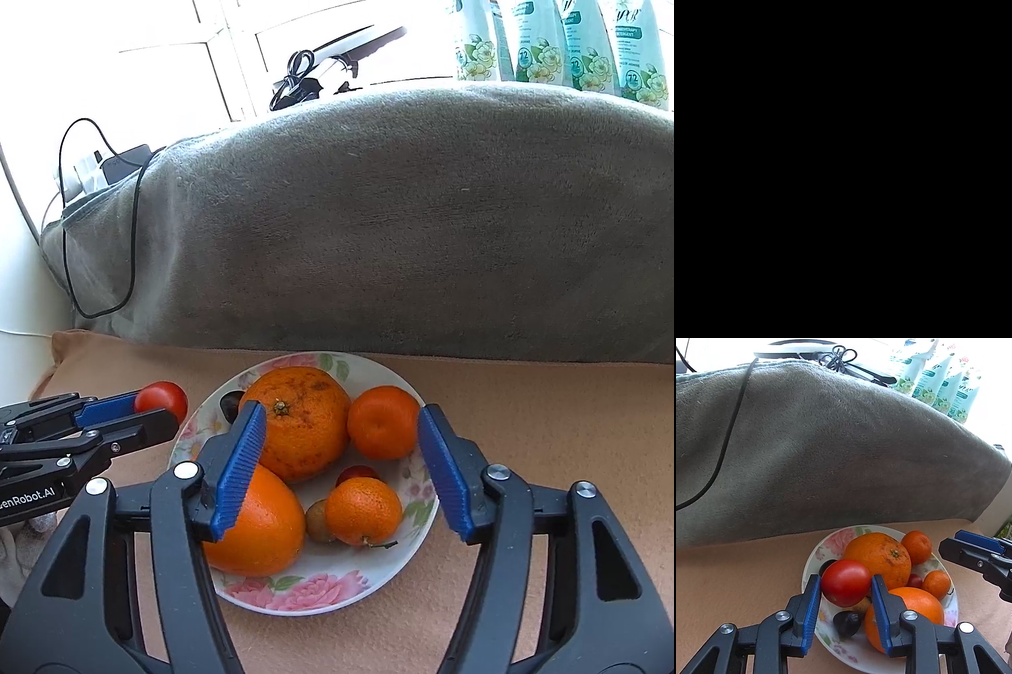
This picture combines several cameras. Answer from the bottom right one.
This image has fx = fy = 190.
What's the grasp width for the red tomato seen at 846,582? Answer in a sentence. From the image, the width of the red tomato seen at 846,582 is estimated at 3.1 cm.
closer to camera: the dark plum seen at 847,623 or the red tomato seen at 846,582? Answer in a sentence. Depth-wise, of the dark plum seen at 847,623 and the red tomato seen at 846,582, the nearer is the red tomato.
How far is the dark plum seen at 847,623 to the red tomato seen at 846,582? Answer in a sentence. The red tomato seen at 846,582 lies at a distance from the dark plum seen at 847,623 of about 6.1 cm.
